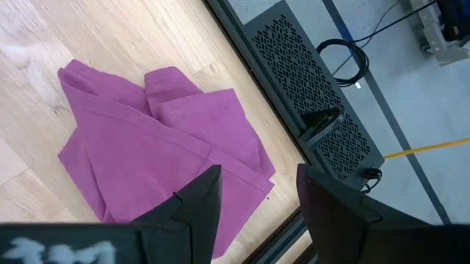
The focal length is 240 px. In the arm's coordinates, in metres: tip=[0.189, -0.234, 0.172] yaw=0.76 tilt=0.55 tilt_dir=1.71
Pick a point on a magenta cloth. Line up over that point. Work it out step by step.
Magenta cloth: at (162, 130)
Where the gripper would land: (199, 162)
Offset right in the image: about -0.038 m
Offset up in the image: about 0.032 m
Image right, in the arm's axes = (cos(yaw), sin(yaw)) = (cos(0.76), sin(0.76)) = (0.725, 0.689)
Image up, in the arm's axes = (-sin(yaw), cos(yaw)) = (-0.689, 0.725)
Move = offset right * image right + offset up * image up = -0.038 * (0.725, 0.689) + 0.032 * (-0.689, 0.725) = (-0.050, -0.003) m
New position = tip + move = (0.189, -0.234) + (-0.050, -0.003) = (0.139, -0.237) m
Distance to move = sqrt((-0.050)^2 + (-0.003)^2) = 0.050 m
Lined up already (within 0.02 m)? 0.050 >= 0.02, so no
